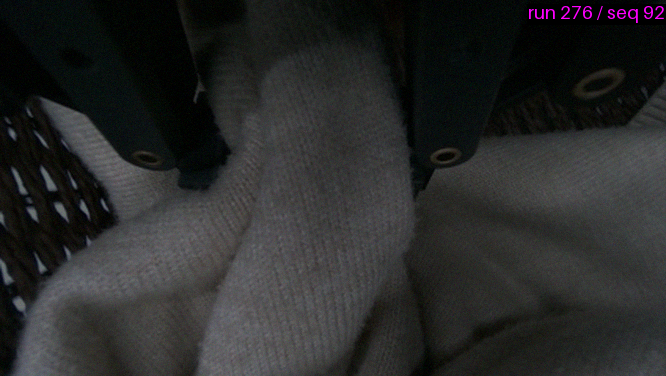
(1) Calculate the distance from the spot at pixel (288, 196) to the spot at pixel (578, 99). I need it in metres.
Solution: 0.056
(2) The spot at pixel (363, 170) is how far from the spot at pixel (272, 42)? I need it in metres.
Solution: 0.032
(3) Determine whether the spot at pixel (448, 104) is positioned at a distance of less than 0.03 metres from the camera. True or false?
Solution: false
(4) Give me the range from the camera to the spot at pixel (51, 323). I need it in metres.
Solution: 0.068
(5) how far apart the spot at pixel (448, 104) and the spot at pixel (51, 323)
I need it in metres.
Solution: 0.089
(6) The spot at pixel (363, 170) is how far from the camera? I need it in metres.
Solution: 0.071
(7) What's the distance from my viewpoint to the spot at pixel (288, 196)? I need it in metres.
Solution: 0.067
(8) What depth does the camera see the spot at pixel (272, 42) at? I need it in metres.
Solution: 0.068
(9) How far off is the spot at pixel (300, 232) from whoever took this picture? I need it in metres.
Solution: 0.067
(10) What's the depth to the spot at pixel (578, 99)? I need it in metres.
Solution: 0.060
